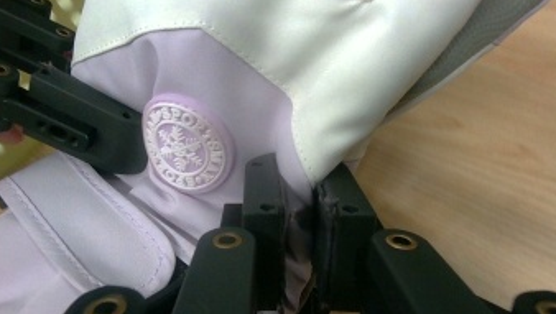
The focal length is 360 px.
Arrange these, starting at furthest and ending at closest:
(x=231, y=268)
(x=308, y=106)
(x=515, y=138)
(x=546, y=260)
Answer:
(x=515, y=138) > (x=546, y=260) > (x=308, y=106) > (x=231, y=268)

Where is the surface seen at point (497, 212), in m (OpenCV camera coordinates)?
(0.106, 0.027, 0.178)

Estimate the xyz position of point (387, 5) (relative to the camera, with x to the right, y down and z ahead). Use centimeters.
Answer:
(2.3, -3.2, 7.7)

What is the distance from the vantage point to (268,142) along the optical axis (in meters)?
0.096

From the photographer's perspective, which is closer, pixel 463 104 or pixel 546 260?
pixel 546 260

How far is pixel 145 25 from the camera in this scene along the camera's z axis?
0.086m

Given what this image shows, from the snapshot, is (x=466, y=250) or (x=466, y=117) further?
(x=466, y=117)

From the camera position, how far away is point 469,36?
3.21 inches

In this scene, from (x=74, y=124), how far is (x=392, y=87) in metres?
0.079

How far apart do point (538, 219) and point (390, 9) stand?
150mm

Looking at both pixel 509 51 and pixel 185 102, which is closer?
pixel 185 102

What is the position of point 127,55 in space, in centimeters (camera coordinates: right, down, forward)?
(-3.9, -2.6, 9.1)

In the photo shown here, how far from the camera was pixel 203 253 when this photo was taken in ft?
0.201

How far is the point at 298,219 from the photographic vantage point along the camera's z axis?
0.095 m

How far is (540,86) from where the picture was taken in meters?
0.210

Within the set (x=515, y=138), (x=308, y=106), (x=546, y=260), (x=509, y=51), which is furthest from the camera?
(x=509, y=51)

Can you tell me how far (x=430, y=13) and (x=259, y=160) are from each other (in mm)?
51

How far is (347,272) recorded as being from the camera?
3.11 inches

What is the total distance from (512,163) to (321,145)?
5.85 inches

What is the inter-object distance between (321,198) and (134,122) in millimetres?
53

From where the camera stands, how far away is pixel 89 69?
0.319 ft

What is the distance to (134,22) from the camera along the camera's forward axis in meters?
0.087
